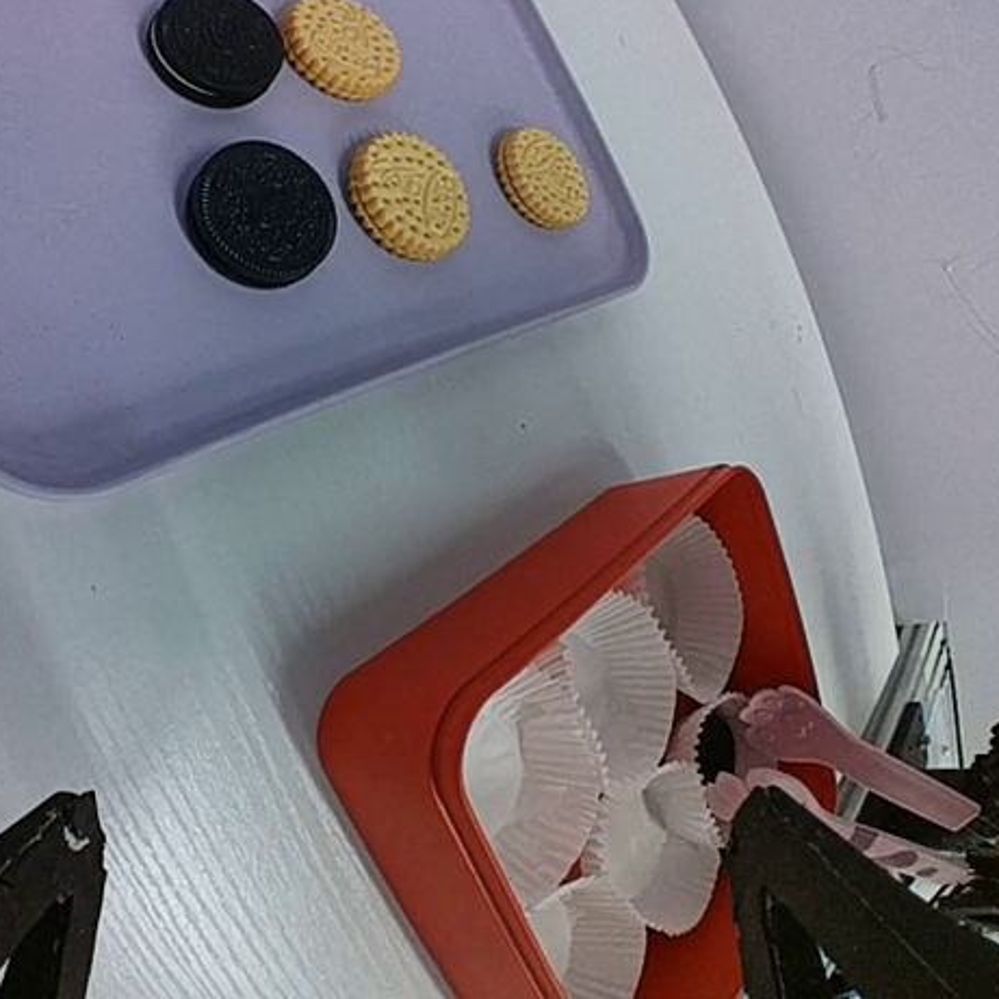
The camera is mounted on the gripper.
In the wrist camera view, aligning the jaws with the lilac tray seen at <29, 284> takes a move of 3.9 inches to the left and 2.3 inches up.
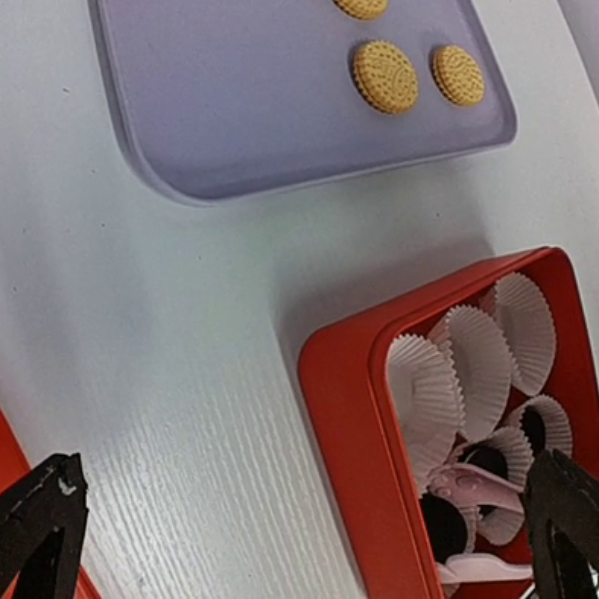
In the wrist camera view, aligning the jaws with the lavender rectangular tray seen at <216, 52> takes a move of 1.8 inches to the left and 2.3 inches up.
